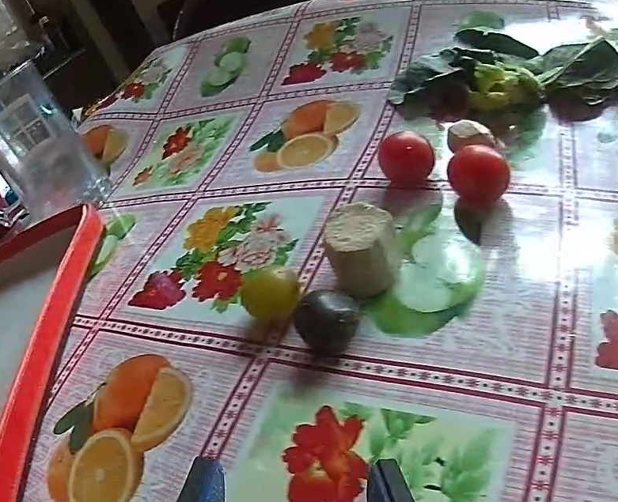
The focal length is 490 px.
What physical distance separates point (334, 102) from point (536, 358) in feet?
0.88

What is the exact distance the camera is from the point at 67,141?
14.83 inches

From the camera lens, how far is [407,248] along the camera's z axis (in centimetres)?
23.5

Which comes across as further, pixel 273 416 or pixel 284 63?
pixel 284 63

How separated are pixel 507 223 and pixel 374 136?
128mm

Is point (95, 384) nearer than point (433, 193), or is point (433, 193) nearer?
point (95, 384)

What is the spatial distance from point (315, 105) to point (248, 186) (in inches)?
3.89

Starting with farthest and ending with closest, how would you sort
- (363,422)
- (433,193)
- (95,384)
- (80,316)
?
(80,316), (433,193), (95,384), (363,422)

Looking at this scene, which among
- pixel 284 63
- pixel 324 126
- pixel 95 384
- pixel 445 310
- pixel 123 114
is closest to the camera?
pixel 445 310

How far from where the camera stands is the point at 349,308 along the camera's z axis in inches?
7.56

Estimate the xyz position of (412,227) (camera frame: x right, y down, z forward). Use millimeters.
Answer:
(53, -13, 245)

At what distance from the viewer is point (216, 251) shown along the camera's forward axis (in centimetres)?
28.6

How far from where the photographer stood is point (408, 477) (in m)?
0.15

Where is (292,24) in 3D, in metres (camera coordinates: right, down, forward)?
(-0.015, -0.236, 0.466)

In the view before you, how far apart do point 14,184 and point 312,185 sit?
277mm

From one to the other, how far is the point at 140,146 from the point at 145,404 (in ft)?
1.05

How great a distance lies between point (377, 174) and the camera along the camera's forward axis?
0.29m

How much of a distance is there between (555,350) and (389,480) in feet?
0.34

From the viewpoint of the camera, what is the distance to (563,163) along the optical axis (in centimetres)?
24.6

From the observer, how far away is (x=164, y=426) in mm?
197

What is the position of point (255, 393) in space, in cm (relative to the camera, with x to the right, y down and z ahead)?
(-2.2, 5.9, 19.6)

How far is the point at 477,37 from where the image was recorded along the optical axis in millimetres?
331

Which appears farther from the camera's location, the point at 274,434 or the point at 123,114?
the point at 123,114
